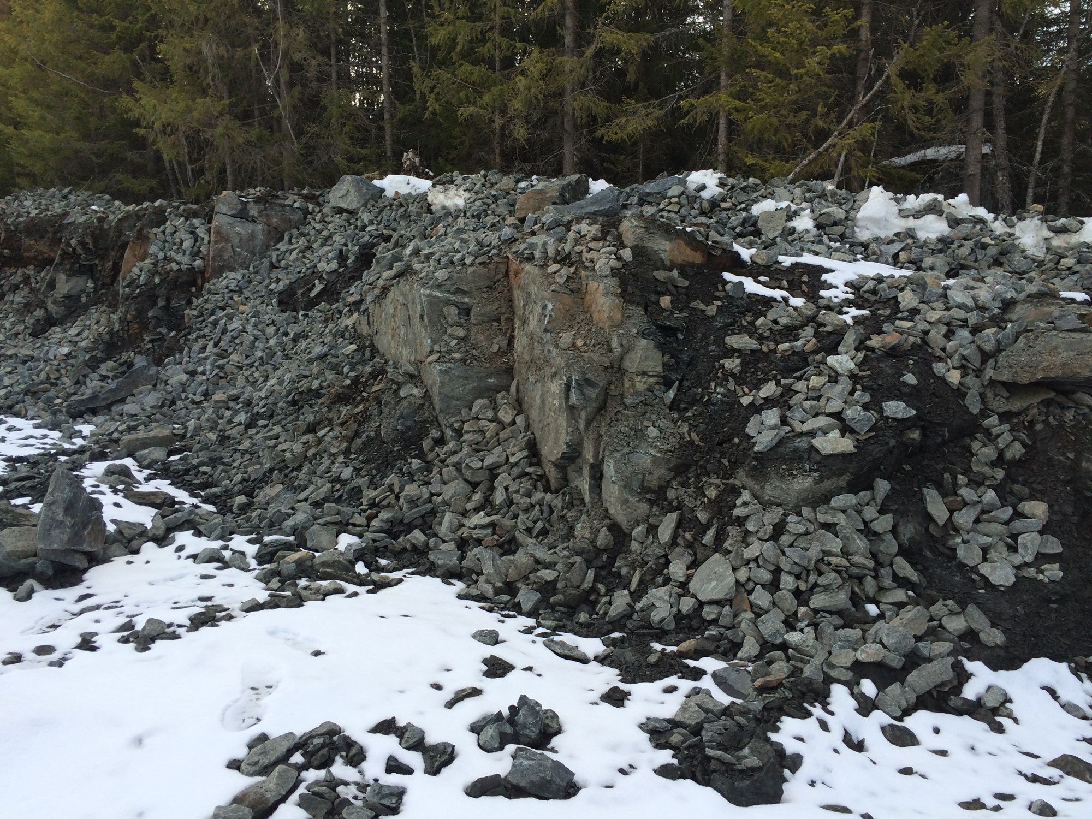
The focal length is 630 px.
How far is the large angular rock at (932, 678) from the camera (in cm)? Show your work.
Endpoints: (904, 686), (953, 660)
Physical size ≈ 41.8 cm
Size in pixels = √((953 - 904)² + (686 - 660)²) = 55 px
Distance = focal length · physical size / size in pixels = 630 · 41.8 / 55 = 478.8 cm
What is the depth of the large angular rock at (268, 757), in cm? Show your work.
Endpoints: (239, 769), (297, 737)
Physical size ≈ 39.9 cm
Size in pixels = √((297 - 239)² + (769 - 737)²) = 66 px
Distance = focal length · physical size / size in pixels = 630 · 39.9 / 66 = 380.9 cm
